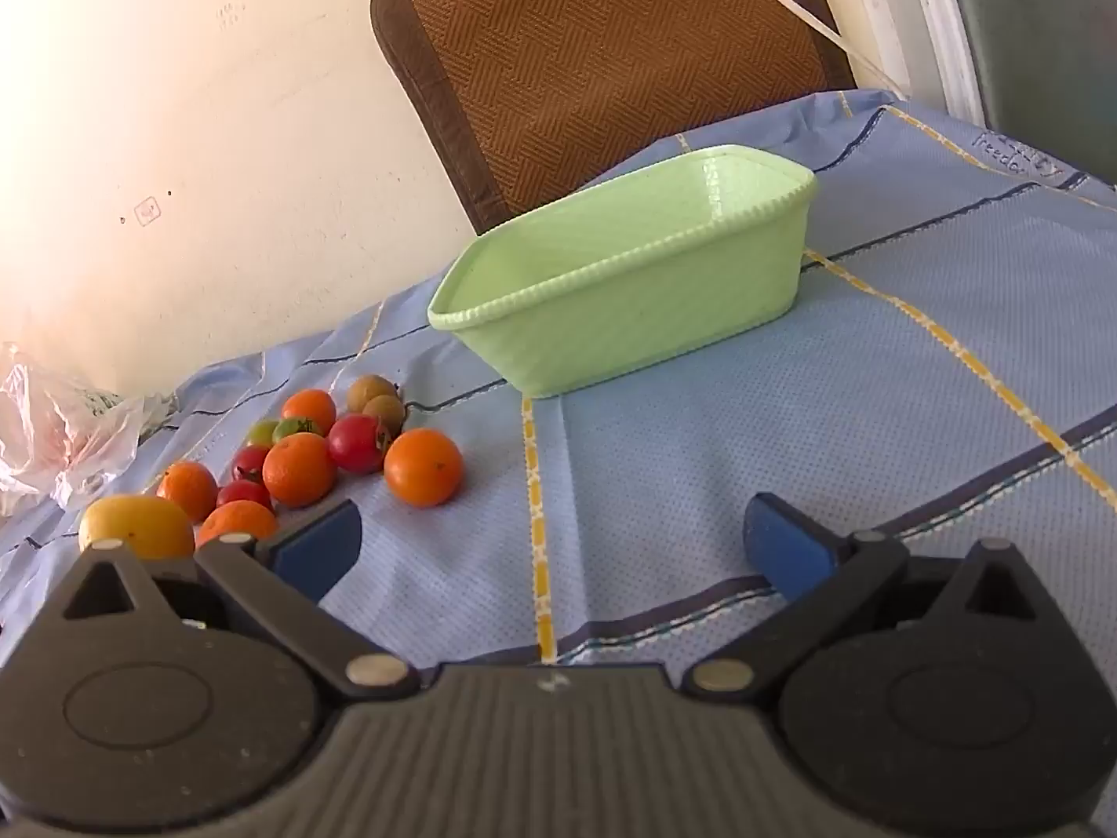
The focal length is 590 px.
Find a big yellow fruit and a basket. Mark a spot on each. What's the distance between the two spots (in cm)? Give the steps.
Big yellow fruit: pixel (155, 527), depth ≈ 21.8 cm
Basket: pixel (678, 255), depth ≈ 20.4 cm
Difference across the image ≈ 25.6 cm
Depth difference = 21.8 - 20.4 = 1.4 cm
Straight-line distance = √(difference across the image² + depth difference²) = √(25.6² + 1.4²) = 25.6 cm
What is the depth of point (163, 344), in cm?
56.9
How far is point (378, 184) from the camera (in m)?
0.506
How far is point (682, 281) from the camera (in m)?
0.212
